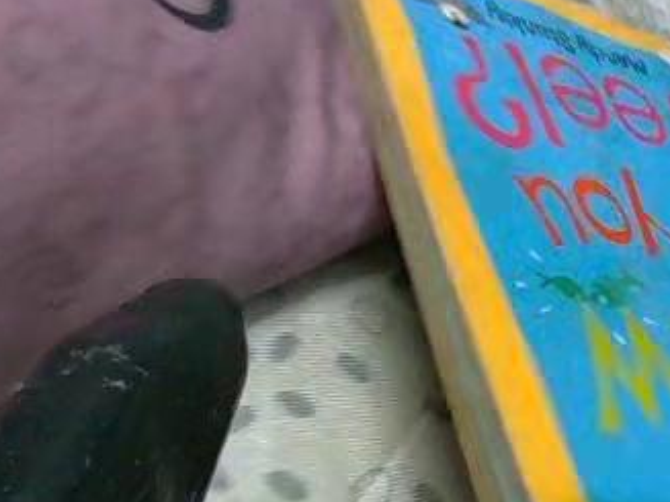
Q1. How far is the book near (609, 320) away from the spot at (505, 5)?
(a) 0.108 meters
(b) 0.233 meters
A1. a

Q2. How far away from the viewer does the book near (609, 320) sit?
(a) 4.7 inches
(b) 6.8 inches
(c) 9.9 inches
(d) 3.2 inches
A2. b

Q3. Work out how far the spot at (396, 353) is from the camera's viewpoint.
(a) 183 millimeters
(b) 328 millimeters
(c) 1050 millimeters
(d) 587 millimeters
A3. a

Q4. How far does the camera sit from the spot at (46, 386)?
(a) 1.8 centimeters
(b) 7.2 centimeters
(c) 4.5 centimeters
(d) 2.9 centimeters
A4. b

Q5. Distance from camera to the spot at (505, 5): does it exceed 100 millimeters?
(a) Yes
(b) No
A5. a

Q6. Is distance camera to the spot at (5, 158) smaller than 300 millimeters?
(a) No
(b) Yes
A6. b

